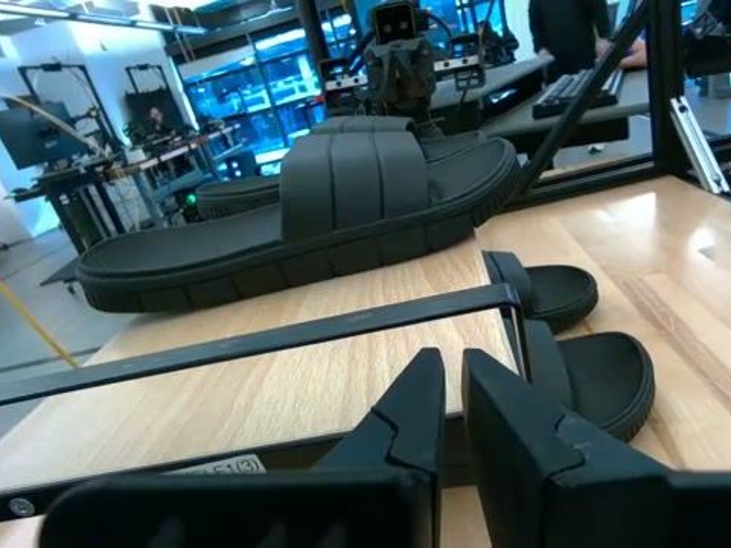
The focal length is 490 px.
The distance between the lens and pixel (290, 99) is 4.486 metres.
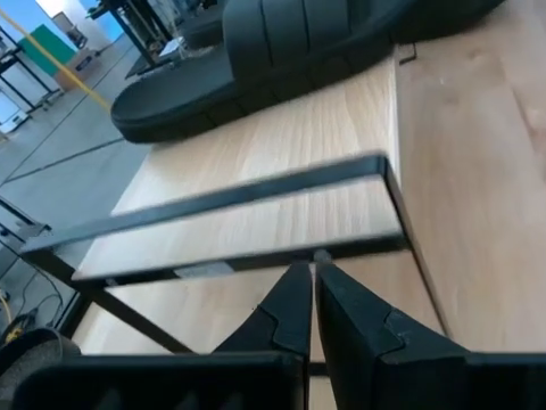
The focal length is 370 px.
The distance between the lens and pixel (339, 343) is 0.077 metres.
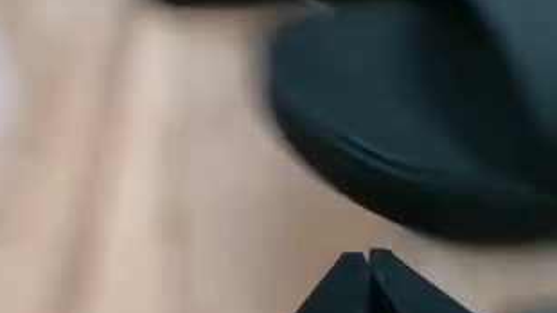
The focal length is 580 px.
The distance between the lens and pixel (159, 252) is 0.341 metres.
